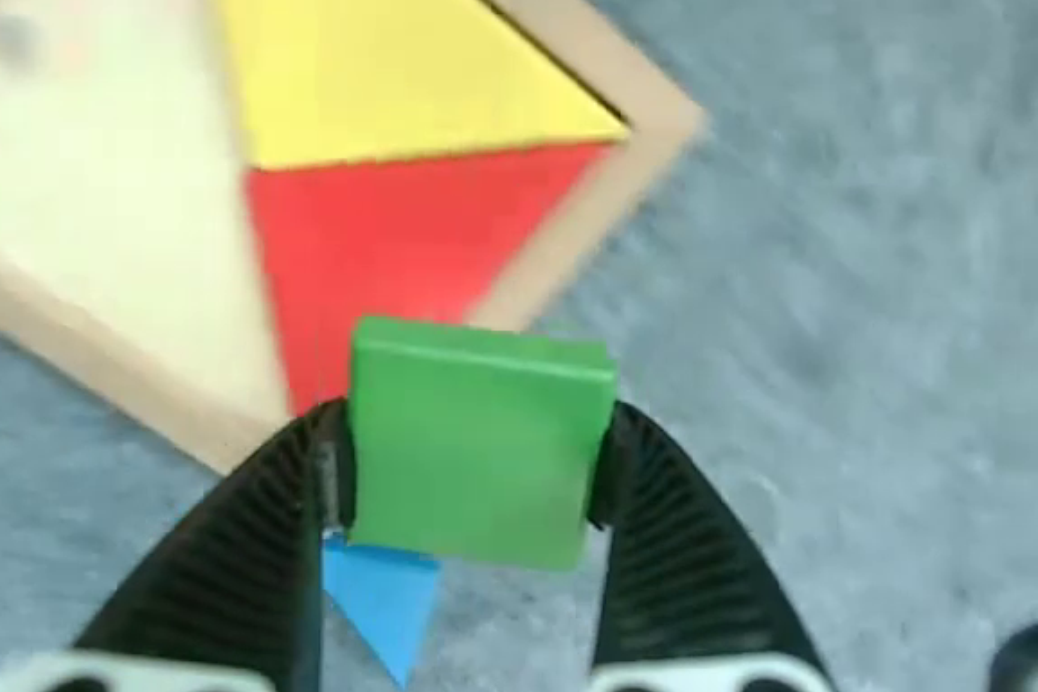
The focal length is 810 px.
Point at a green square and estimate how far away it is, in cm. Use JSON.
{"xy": [479, 444], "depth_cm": 11.8}
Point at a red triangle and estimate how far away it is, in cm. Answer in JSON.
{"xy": [407, 248], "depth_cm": 15.6}
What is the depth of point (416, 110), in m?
0.146
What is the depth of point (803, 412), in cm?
17.8
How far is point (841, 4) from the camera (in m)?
0.146
